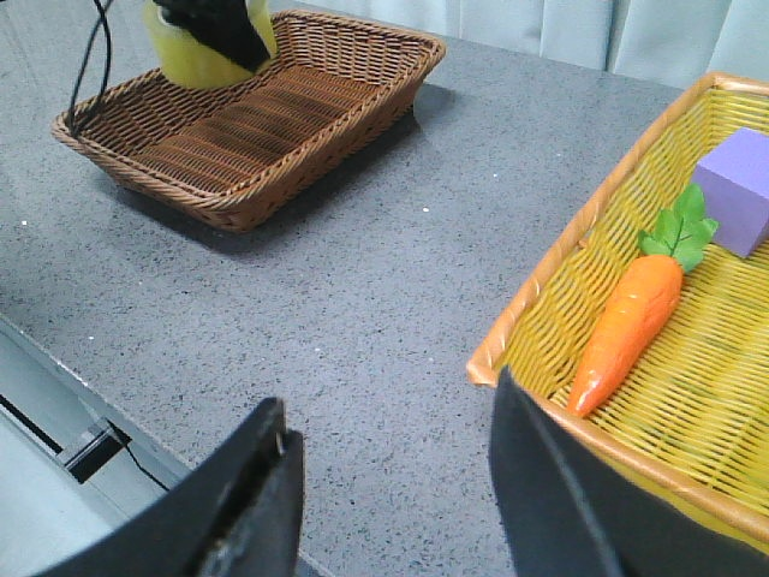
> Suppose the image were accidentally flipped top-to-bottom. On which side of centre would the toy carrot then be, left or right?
Right.
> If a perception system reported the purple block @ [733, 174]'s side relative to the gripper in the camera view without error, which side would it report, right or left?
Right.
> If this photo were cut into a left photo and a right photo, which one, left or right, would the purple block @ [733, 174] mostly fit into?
Right.
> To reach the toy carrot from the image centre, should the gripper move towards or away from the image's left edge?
Away from.
